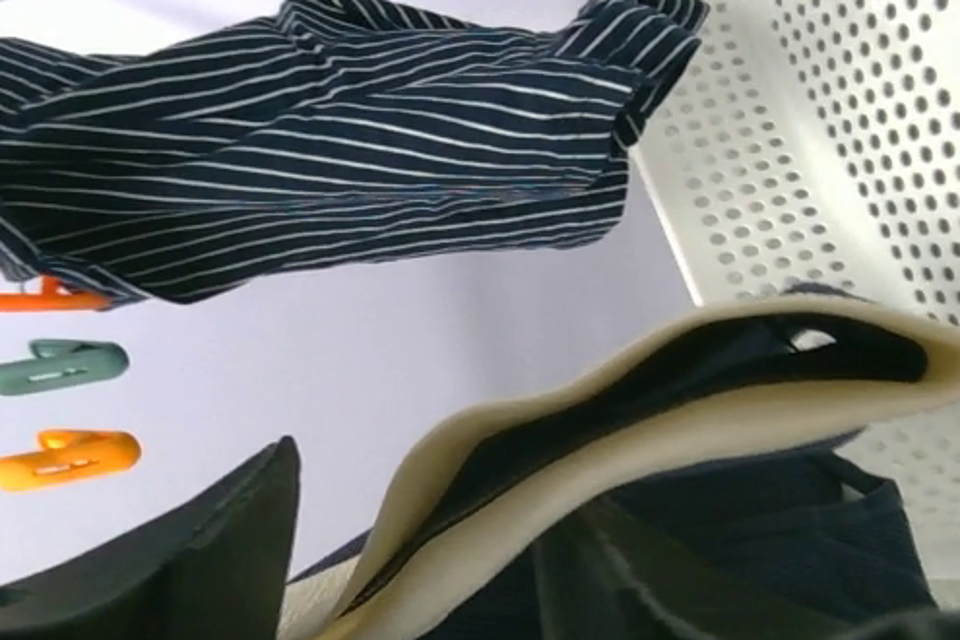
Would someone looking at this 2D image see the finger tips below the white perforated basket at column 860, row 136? yes
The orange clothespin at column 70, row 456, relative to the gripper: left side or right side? left
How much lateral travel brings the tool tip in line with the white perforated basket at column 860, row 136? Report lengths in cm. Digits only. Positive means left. -20.0
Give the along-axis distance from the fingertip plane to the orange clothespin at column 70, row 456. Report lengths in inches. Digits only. 3.2
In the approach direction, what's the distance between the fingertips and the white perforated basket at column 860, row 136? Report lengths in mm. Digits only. 236
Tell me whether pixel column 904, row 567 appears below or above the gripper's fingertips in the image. below
